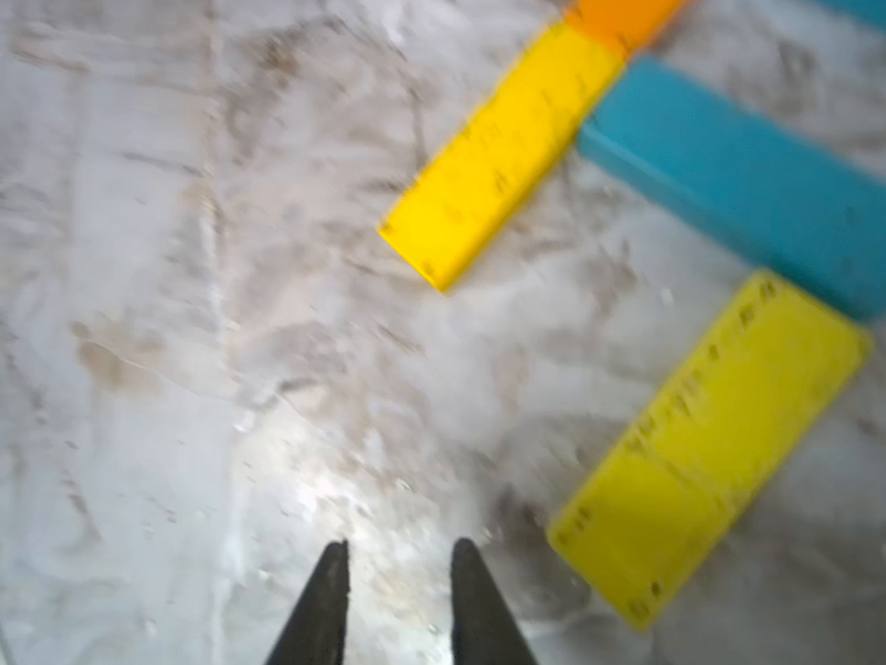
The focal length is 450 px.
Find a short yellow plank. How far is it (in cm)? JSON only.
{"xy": [778, 355], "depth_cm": 11.4}
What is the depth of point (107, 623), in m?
0.171
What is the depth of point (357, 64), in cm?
18.7
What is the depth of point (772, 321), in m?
0.116
